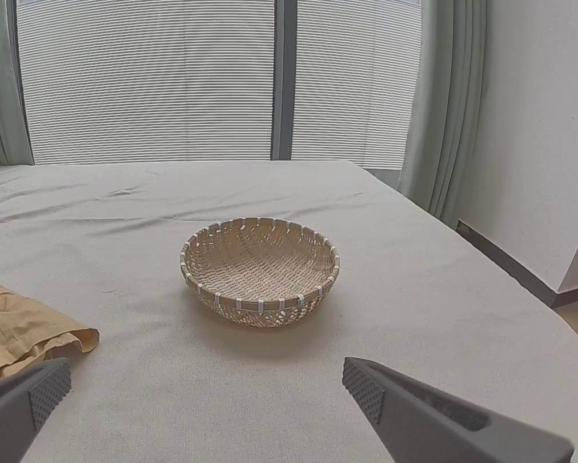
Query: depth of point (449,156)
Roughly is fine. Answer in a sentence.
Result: Seen from the camera, point (449,156) lies at a depth of 155 cm.
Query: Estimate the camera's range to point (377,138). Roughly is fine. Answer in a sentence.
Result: Measured from the camera, point (377,138) is 158 cm away.
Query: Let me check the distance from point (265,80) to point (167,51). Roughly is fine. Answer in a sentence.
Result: Point (167,51) lies at a distance from point (265,80) of about 52 cm.
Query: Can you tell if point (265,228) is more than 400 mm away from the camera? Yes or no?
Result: Yes
